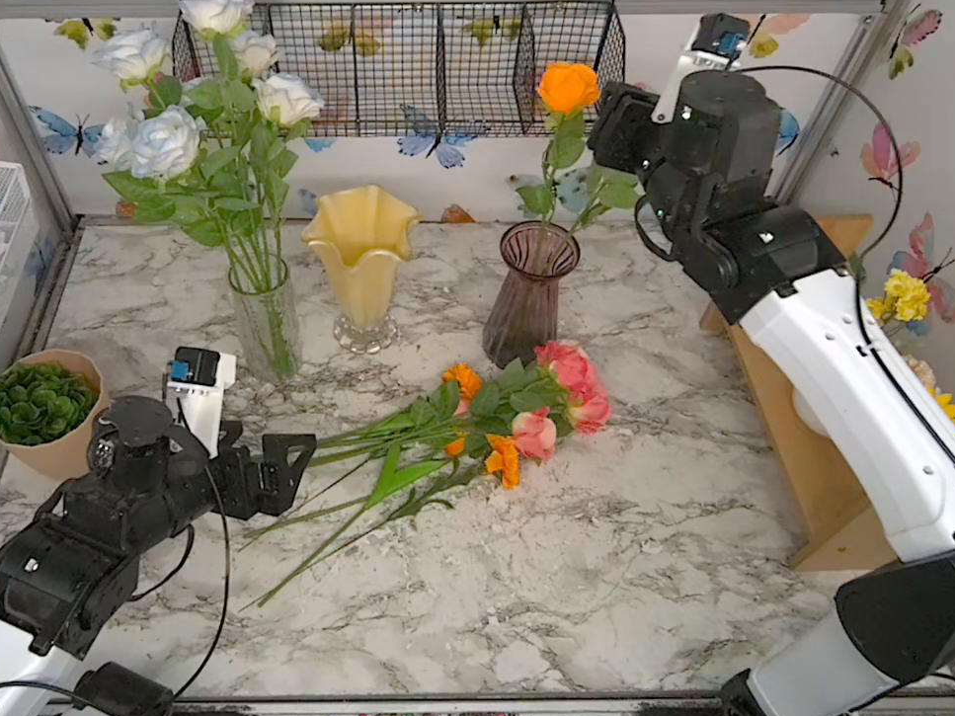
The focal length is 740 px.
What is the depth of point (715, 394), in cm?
102.6
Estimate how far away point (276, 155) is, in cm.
81.9
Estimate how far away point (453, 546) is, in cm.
89.4
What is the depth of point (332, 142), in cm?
115.5
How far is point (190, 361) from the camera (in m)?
0.63
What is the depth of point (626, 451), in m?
0.97
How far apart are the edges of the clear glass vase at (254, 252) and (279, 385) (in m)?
0.20
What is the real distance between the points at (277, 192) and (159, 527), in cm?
39.5
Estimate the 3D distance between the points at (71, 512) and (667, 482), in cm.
72.1
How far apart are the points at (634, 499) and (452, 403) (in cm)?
25.3
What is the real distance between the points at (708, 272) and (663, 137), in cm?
14.4
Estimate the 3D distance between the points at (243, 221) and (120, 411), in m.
0.39
